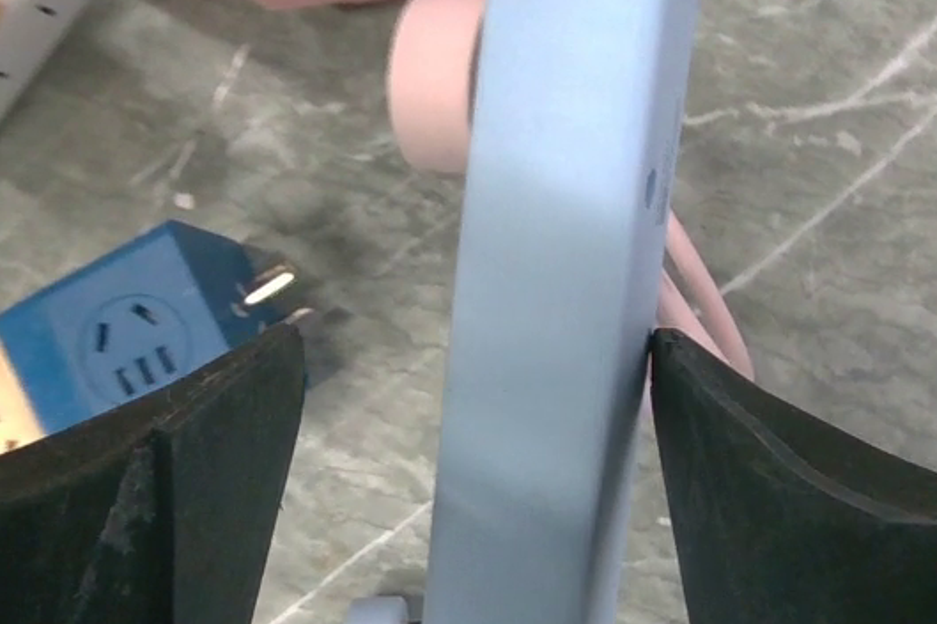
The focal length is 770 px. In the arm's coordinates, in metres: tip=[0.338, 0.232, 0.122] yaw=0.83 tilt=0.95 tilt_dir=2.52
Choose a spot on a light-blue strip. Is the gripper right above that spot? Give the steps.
Light-blue strip: at (562, 233)
Where the gripper would land: (473, 342)
Error right in the image: about 0.021 m
Error up in the image: about 0.017 m
Image right, in the arm's axes = (cos(yaw), sin(yaw)) = (cos(0.83), sin(0.83)) = (0.675, 0.738)
Image up, in the arm's axes = (-sin(yaw), cos(yaw)) = (-0.738, 0.675)
Move = error right * image right + error up * image up = 0.021 * (0.675, 0.738) + 0.017 * (-0.738, 0.675) = (0.002, 0.027) m
New position = tip + move = (0.338, 0.232) + (0.002, 0.027) = (0.340, 0.259) m
Distance to move = sqrt(0.002^2 + 0.027^2) = 0.027 m
Lined up (within 0.02 m)? 0.027 >= 0.02, so no
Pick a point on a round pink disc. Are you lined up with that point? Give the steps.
Round pink disc: at (425, 73)
Where the gripper would land: (473, 342)
Error right in the image: about -0.002 m
Error up in the image: about 0.045 m
Image right, in the arm's axes = (cos(yaw), sin(yaw)) = (cos(0.83), sin(0.83)) = (0.675, 0.738)
Image up, in the arm's axes = (-sin(yaw), cos(yaw)) = (-0.738, 0.675)
Move = error right * image right + error up * image up = -0.002 * (0.675, 0.738) + 0.045 * (-0.738, 0.675) = (-0.035, 0.029) m
New position = tip + move = (0.338, 0.232) + (-0.035, 0.029) = (0.303, 0.261) m
Distance to move = sqrt((-0.035)^2 + 0.029^2) = 0.045 m
Lined up (within 0.02 m)? 0.045 >= 0.02, so no
